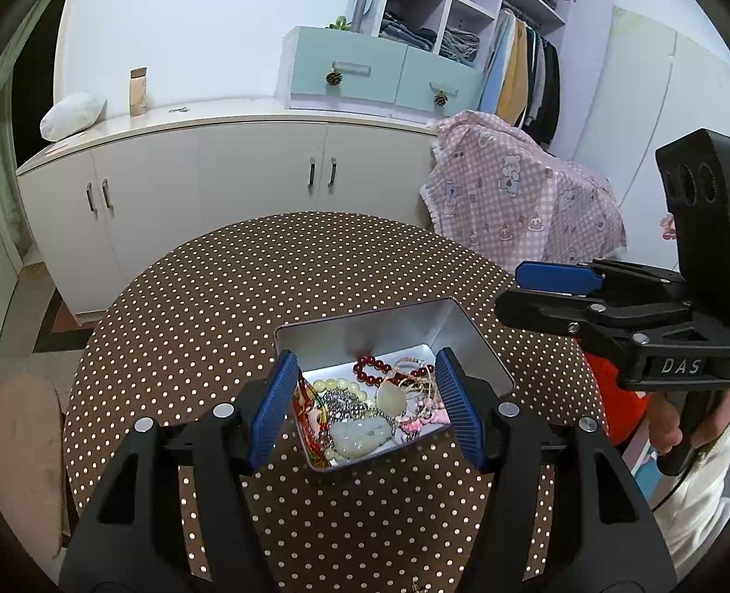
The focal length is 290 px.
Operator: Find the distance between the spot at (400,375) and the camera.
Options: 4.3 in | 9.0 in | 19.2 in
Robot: 9.0 in
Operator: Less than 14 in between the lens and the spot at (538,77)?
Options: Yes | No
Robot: No
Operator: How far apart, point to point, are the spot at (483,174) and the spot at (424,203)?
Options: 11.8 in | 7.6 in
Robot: 11.8 in
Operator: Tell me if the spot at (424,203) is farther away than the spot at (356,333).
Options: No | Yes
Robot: Yes
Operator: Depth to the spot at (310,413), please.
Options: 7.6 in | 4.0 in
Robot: 7.6 in
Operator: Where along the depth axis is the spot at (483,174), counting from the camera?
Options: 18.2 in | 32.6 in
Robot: 32.6 in
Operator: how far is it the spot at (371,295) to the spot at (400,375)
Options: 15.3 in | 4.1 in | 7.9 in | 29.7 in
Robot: 4.1 in
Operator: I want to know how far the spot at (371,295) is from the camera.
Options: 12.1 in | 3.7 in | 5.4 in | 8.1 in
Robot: 12.1 in
